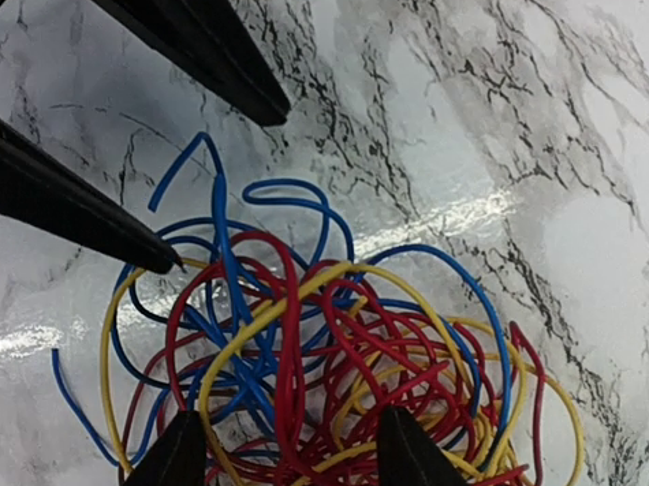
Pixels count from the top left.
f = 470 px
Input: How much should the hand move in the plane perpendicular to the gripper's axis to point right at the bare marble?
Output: Right: 7.3 centimeters; up: 6.9 centimeters.
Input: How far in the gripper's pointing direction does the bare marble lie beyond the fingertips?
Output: 9.3 centimeters.
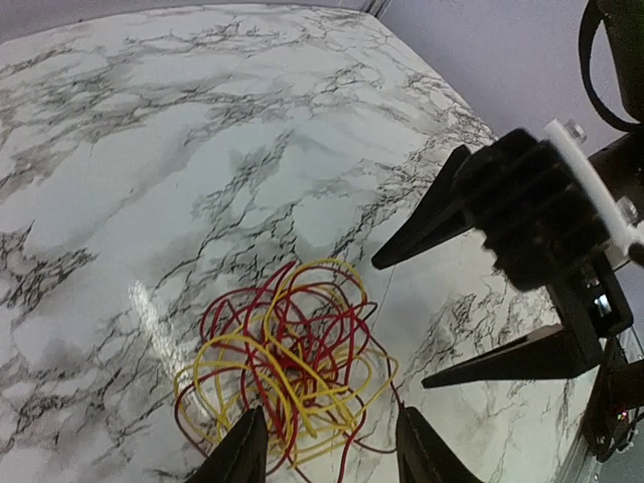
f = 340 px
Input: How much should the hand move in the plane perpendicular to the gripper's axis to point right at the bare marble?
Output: Left: 11.1 centimeters; up: 5.5 centimeters.
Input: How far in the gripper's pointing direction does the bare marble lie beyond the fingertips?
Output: 19.1 centimeters.
